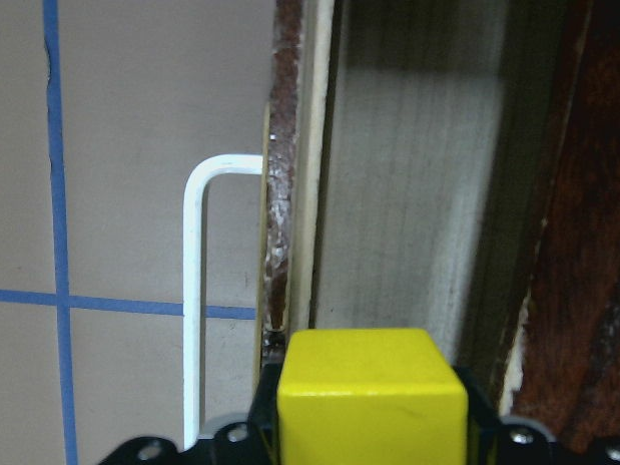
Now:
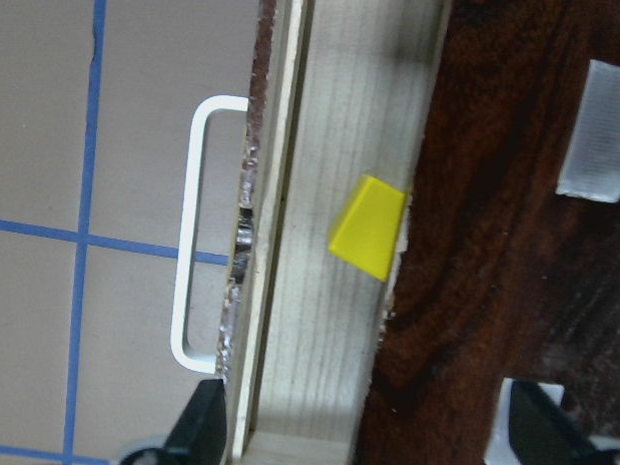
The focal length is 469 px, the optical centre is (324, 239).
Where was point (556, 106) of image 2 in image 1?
out of view
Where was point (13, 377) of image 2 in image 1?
[2, 460]
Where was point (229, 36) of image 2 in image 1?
[219, 39]
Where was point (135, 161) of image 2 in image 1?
[116, 205]
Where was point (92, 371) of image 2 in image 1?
[93, 448]
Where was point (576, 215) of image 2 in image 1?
out of view
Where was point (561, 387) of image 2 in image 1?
out of view
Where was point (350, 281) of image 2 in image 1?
hidden
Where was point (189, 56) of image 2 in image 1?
[170, 69]
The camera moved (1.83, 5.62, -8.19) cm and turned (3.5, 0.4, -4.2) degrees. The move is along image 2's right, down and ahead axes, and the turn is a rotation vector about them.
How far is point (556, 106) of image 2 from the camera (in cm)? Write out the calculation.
In image 1: out of view, so can't triangulate
Depth: about 21.8 cm
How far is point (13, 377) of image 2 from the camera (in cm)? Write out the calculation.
In image 1: (2, 460)
Lens distortion: small
With the camera's turn undone = (2, 460) rotated by (-3.5, -0.4, 4.2) degrees = (-30, 472)
Parallax in y = 472 - 377 = 95 px
Pixels from centre = 472 - 239 = 233 px
Depth = (focal length * move down - pixels from centre * move ahead) / parallax = (469 * 5.62 - 233 * (-8.19)) / 95 = (2635.78 - (-1908.27)) / 95 = 4544.05 / 95 = 47.8 cm
